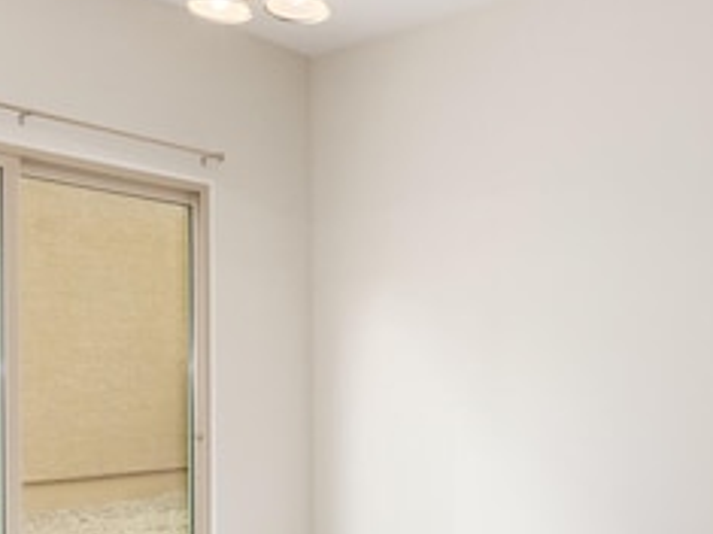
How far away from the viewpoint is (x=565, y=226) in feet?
12.8

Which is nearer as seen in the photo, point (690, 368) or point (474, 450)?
point (690, 368)

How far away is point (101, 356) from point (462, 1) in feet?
7.45

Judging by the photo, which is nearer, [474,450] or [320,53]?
[474,450]

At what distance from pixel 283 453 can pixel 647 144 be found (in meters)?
2.32

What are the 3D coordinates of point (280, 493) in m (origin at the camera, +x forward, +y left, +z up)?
(4.57, 0.39, -1.17)

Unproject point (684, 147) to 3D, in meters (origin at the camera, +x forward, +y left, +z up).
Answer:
(3.61, -1.30, 0.46)

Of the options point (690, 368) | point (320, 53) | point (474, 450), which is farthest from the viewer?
point (320, 53)

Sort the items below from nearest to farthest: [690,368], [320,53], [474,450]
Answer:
[690,368] → [474,450] → [320,53]

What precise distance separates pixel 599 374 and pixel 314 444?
169 centimetres

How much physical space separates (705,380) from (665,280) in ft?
1.42

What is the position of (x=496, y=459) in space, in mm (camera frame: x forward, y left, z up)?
(4036, -642, -889)

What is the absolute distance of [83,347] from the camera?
397cm

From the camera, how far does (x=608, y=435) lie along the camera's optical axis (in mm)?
3679

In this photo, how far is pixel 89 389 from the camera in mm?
3971

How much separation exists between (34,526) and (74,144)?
159 centimetres

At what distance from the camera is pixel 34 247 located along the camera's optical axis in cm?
384

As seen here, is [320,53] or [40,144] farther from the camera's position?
[320,53]

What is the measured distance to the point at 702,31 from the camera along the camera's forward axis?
361 centimetres

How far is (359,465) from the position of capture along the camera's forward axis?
15.0ft

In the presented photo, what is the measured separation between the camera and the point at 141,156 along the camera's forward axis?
4.15 m

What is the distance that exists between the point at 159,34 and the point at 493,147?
158 centimetres

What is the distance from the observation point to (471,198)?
426 centimetres
